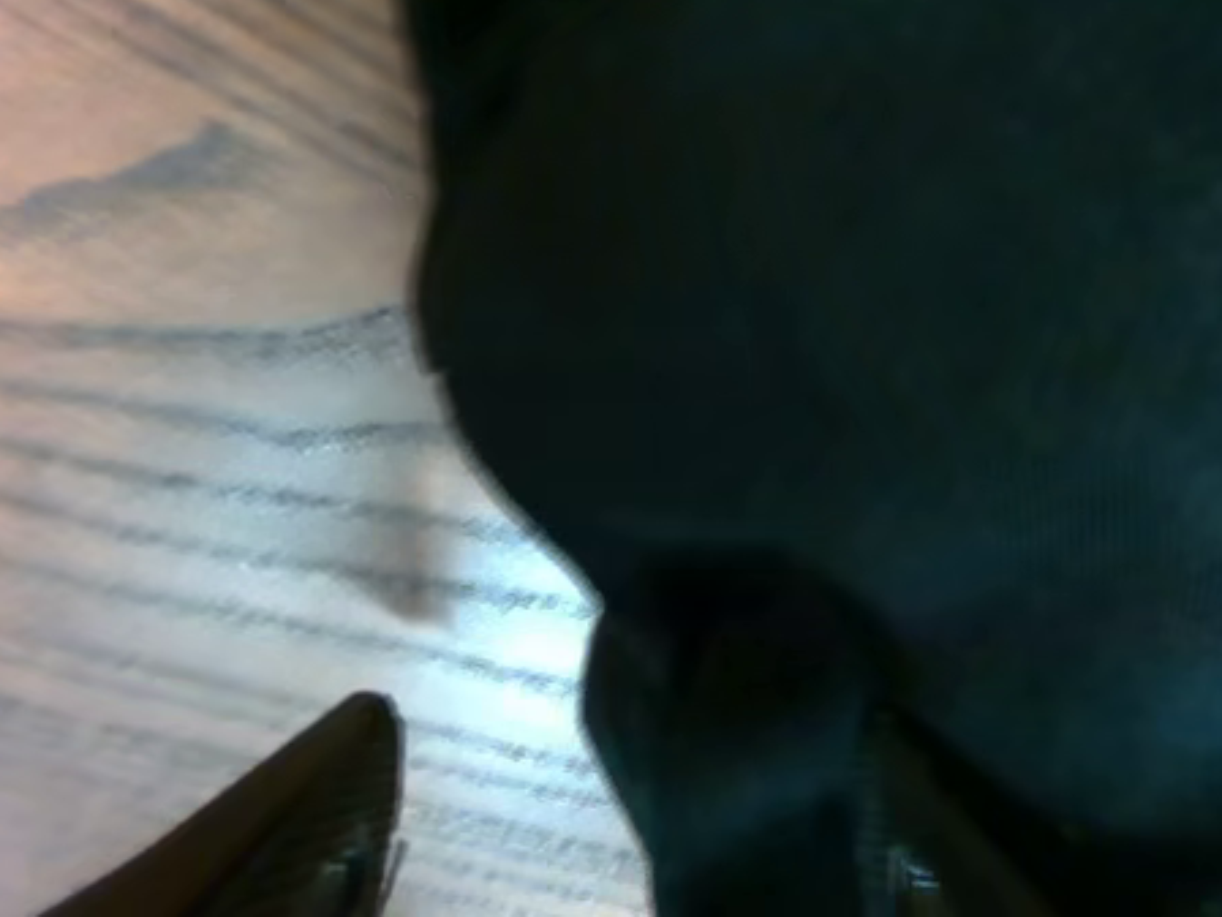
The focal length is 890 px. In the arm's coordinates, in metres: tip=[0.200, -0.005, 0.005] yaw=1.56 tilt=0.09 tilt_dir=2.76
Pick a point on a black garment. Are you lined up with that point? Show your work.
Black garment: pixel (964, 281)
Where the gripper would land: (626, 672)
Error right in the image ≈ 0.033 m
Error up in the image ≈ 0.047 m
Image right, in the arm's axes = (cos(yaw), sin(yaw)) = (cos(1.56), sin(1.56)) = (0.011, 1.000)
Image up, in the arm's axes = (-sin(yaw), cos(yaw)) = (-1.000, 0.011)
Move = error right × image right + error up × image up = 0.033 × (0.011, 1.000) + 0.047 × (-1.000, 0.011) = (-0.047, 0.034) m
Goal = tip + move = (0.200, -0.005) + (-0.047, 0.034) = (0.153, 0.029) m
Length of the move = √((-0.047)² + 0.034²) = 0.058 m
Lined up (within 0.02 m)? 0.058 ≥ 0.02, so no
